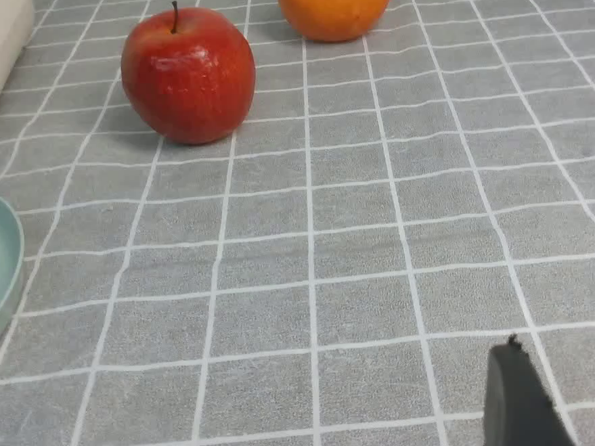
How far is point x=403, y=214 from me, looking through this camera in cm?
32.9 cm
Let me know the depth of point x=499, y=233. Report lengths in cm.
30.8 cm
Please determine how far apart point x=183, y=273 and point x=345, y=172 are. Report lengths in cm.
11.3 cm
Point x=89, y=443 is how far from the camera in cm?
24.9 cm
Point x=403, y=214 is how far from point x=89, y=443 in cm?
18.6 cm
